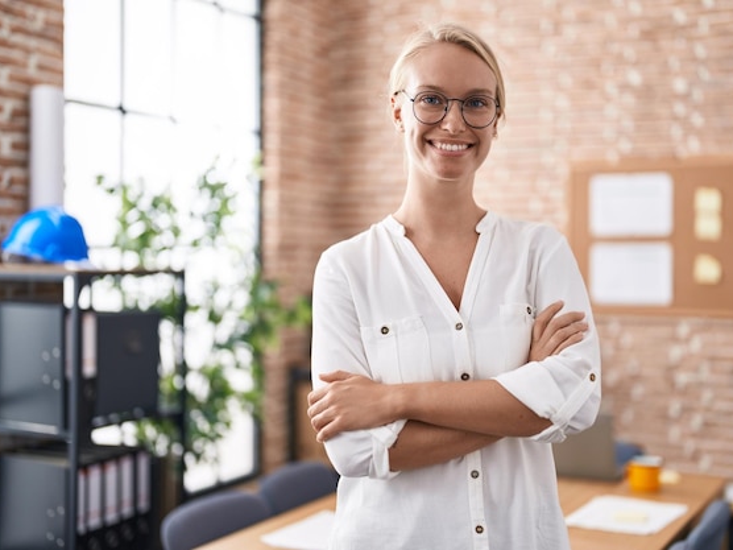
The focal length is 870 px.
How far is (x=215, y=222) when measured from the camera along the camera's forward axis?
4.10 meters

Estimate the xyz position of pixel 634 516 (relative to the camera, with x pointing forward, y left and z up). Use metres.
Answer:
(2.70, -0.84, -0.75)

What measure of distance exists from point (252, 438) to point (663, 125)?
2.99 metres

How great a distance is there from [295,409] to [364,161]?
169 centimetres

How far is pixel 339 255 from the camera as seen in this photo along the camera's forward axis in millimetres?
1643

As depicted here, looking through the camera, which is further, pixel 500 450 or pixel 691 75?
pixel 691 75

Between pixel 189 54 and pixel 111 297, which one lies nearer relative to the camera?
pixel 111 297

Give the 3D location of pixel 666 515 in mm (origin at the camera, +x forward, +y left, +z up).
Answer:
(2751, -957, -765)

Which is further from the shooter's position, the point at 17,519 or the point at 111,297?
the point at 111,297

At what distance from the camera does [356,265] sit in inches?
64.4

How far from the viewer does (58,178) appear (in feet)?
11.5

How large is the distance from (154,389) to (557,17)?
319 centimetres

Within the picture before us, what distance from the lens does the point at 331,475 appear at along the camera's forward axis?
3443mm

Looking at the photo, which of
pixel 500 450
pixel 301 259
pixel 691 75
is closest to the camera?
pixel 500 450

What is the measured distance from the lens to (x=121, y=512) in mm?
3348

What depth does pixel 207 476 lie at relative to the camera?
4822mm

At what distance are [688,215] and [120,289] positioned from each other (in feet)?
9.89

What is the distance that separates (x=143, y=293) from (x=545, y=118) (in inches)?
102

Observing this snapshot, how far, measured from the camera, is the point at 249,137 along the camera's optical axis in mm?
5323

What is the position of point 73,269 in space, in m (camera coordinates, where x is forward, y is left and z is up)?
(3.06, 1.03, 0.02)

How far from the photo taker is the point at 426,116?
1552 millimetres

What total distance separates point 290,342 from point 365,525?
392 centimetres

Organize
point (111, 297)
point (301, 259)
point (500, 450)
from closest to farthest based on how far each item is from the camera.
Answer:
point (500, 450) < point (111, 297) < point (301, 259)
